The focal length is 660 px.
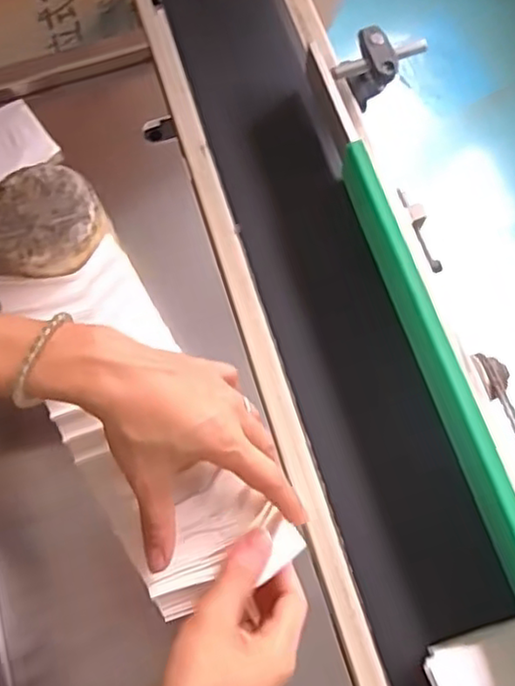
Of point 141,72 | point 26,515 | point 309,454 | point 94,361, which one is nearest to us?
point 94,361

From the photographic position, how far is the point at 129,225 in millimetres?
725

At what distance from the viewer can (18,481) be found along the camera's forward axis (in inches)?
27.43

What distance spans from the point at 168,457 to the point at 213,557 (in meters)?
0.087

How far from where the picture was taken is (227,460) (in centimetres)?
40.9

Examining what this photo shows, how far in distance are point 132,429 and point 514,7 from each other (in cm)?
190.3

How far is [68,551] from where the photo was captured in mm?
701

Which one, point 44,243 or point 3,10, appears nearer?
point 44,243

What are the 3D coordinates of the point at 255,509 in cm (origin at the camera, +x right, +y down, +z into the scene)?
(-0.2, 10.7, 44.8)

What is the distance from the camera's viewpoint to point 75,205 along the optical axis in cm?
46.2

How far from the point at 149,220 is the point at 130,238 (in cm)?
3.0

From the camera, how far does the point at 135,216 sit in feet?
2.361

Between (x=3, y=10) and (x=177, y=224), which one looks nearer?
(x=3, y=10)

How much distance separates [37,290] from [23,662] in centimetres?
28.7

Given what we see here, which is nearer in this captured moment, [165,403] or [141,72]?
[165,403]

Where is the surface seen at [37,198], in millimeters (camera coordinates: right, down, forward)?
(-159, -104, 465)

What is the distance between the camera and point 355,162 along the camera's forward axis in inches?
20.57

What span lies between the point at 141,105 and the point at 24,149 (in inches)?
5.10

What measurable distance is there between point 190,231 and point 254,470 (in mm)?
387

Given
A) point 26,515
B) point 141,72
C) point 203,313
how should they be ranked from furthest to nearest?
point 203,313 → point 26,515 → point 141,72

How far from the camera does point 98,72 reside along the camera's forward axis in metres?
0.589

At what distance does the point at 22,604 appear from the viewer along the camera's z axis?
624 mm

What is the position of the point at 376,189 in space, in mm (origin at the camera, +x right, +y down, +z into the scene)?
(95, -124, 529)
